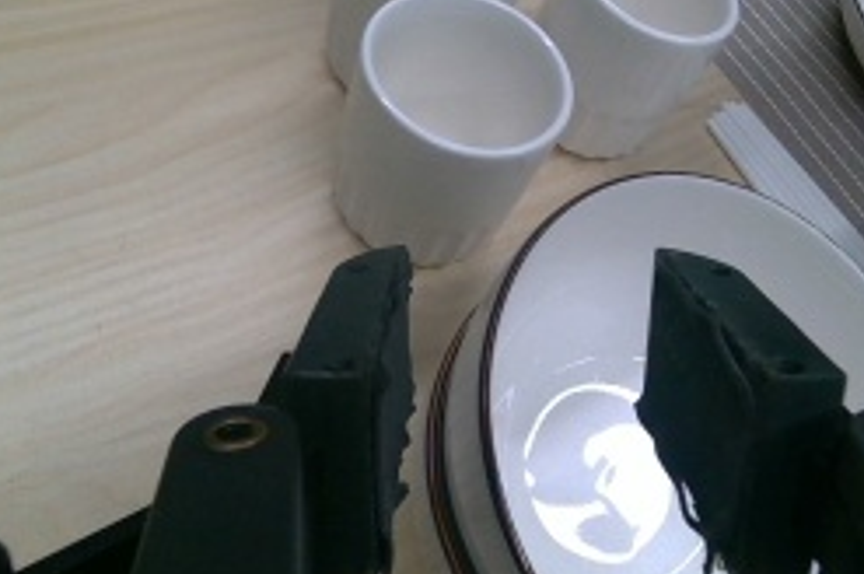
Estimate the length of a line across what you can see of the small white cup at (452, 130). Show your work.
Actual size ≈ 5.6 cm
Opposite edges: (349, 102), (544, 156)
Apparent size = √((544 - 349)² + (156 - 102)²) = 202 px
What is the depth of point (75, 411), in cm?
20.5
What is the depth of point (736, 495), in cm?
7.9
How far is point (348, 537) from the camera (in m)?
0.083
